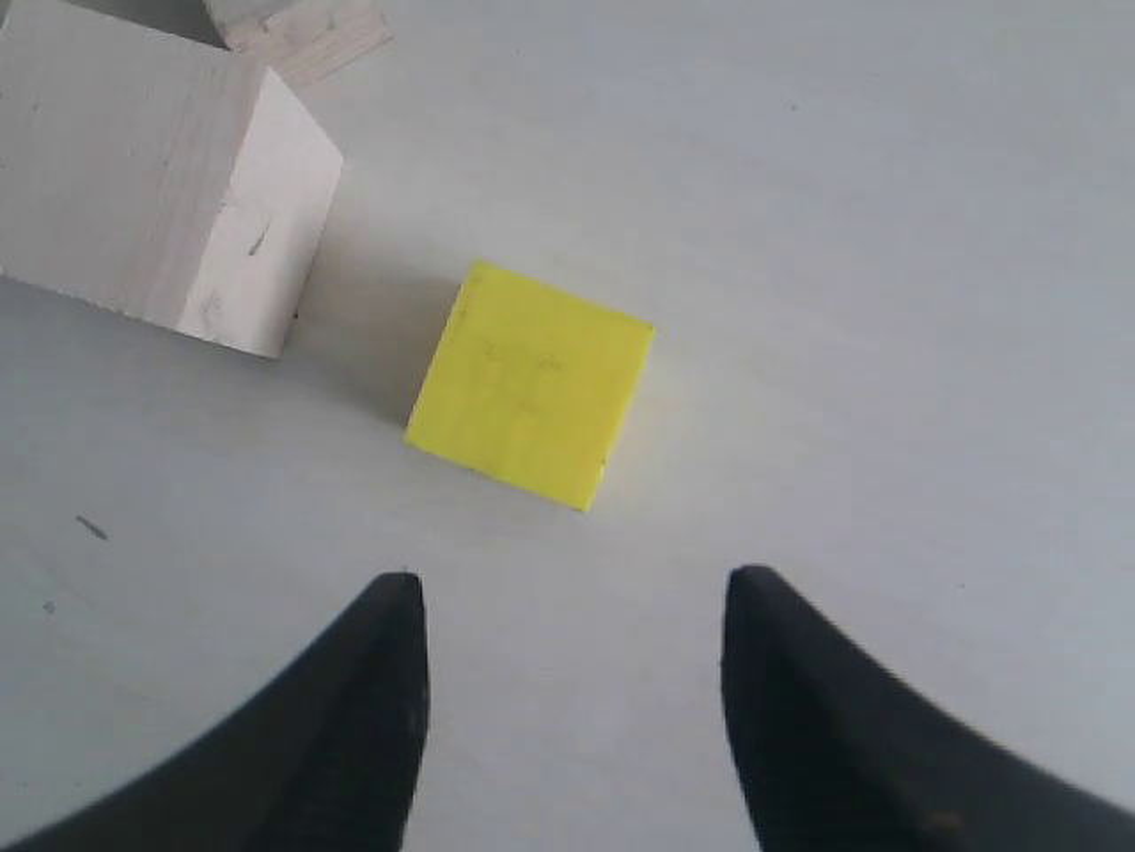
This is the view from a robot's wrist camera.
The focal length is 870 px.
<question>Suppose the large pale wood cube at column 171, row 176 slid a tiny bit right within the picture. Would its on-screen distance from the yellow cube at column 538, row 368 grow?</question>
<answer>No</answer>
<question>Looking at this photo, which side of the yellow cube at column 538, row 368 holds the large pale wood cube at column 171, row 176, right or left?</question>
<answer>Left</answer>
